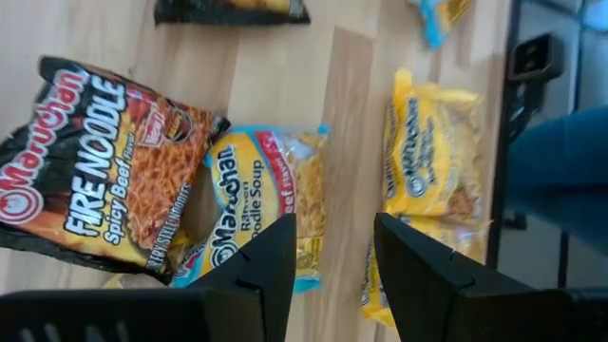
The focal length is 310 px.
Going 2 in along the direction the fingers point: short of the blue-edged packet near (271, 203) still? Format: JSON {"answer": true}
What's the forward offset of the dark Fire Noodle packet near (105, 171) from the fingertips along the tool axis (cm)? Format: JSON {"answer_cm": 8.4}
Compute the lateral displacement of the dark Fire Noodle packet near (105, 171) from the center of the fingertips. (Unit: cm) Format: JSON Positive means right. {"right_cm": -13.6}
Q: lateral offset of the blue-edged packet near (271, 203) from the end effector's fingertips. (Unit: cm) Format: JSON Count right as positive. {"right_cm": -3.7}
